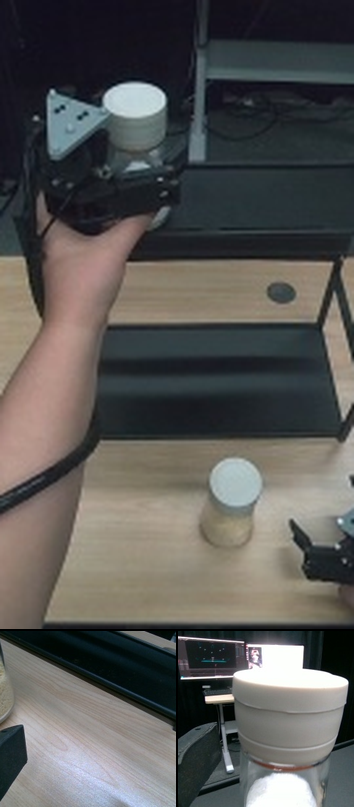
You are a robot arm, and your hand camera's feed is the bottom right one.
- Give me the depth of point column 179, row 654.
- about 68 inches
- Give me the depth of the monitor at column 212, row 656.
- about 74 inches
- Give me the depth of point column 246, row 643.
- about 79 inches
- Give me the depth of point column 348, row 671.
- about 48 inches
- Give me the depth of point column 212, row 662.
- about 75 inches
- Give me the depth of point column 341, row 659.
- about 49 inches
